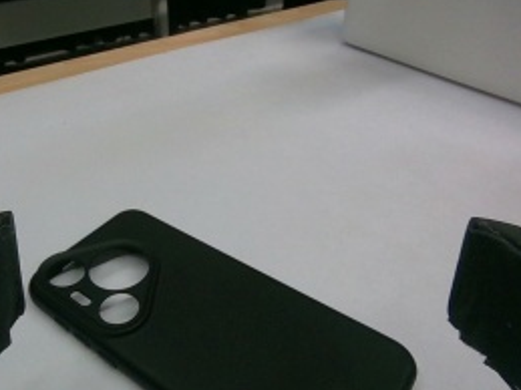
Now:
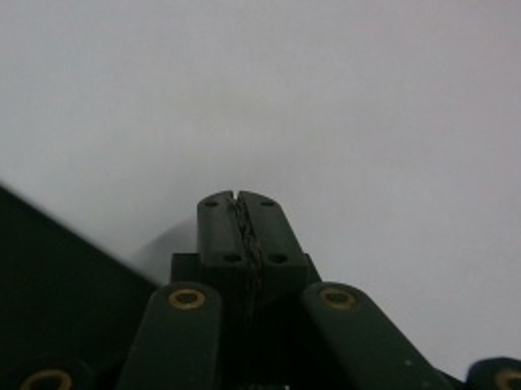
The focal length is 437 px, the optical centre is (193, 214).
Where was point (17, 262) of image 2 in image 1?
[263, 296]
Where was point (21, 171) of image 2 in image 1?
[245, 260]
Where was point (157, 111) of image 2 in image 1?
[312, 232]
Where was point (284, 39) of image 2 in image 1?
[378, 195]
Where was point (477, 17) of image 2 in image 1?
[499, 182]
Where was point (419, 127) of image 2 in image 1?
hidden
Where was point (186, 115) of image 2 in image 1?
[328, 235]
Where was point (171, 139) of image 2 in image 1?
[323, 247]
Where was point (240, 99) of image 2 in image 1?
[358, 227]
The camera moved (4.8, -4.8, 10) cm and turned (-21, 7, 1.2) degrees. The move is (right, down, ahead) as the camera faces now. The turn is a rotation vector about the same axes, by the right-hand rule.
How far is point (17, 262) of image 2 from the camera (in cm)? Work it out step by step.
Same point in image 1: (263, 296)
Lens distortion: small
With the camera's turn undone = (263, 296) rotated by (21, -7, -1.2) degrees = (208, 133)
Parallax in x = 208 - 17 = 191 px
Pixels from centre = 208 - 193 = 15 px
Depth = (focal length × move right - pixels from centre × move ahead) / parallax = (437 × 4.8 - 15 × 10) / 191 = (2097.6 - 150) / 191 = 1947.6 / 191 = 10.2 cm
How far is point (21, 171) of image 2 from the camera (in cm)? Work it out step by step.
Same point in image 1: (245, 260)
Lens distortion: small
With the camera's turn undone = (245, 260) rotated by (21, -7, -1.2) degrees = (191, 96)
Parallax in x = 191 - 21 = 170 px
Pixels from centre = 191 - 193 = -2 px
Depth = (focal length × move right - pixels from centre × move ahead) / parallax = (437 × 4.8 - (-2) × 10) / 170 = (2097.6 - (-20)) / 170 = 2117.6 / 170 = 12.5 cm
